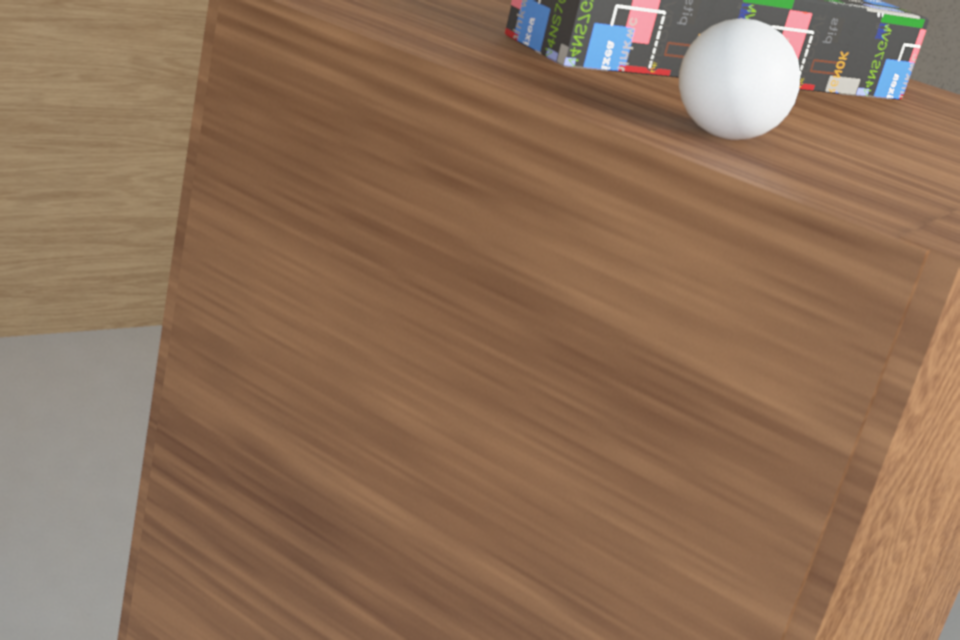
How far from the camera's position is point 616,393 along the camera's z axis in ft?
1.408

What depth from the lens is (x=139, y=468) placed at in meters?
2.822

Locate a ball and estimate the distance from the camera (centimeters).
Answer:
(739, 79), 41.3 centimeters

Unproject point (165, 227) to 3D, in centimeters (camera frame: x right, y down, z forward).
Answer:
(-79.5, -23.4, 335.7)

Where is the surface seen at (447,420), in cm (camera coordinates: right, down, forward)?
(-1.2, 3.6, 47.2)

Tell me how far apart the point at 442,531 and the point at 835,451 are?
0.155 metres

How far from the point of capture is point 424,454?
1.578 ft

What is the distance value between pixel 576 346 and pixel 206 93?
182mm

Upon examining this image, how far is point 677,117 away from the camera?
45.1cm

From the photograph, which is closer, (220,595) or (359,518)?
(359,518)

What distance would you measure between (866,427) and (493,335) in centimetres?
12.9

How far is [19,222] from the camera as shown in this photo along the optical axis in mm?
3119

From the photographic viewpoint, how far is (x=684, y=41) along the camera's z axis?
0.511m

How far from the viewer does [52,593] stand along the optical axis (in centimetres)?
238.0

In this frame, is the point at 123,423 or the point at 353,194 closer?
the point at 353,194

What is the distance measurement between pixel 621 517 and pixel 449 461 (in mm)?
70

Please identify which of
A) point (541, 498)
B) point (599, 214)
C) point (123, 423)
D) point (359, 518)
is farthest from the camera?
point (123, 423)

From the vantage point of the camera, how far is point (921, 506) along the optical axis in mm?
476
